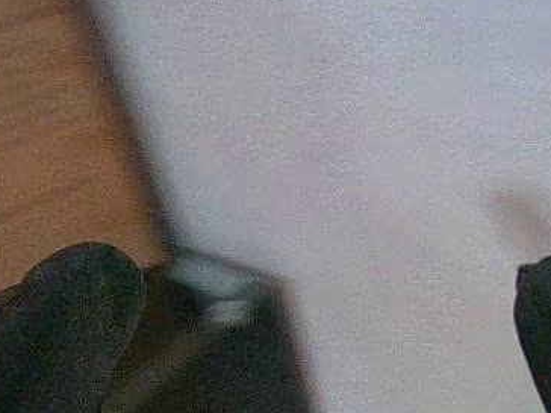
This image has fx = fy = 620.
the point at (37, 67) distance to camera ... 536 millimeters.
the point at (70, 350) depth (from camera) ... 75 millimeters.
distance between the point at (23, 363) and the point at (50, 55) ... 524 millimeters.
the point at (106, 253) depth ... 93 millimeters.
nearer to lens (the point at (23, 363) / the point at (305, 357)) ... The point at (23, 363).
the point at (50, 55) distance to camera ... 540 millimeters.
the point at (65, 265) range from camera ... 86 millimeters.
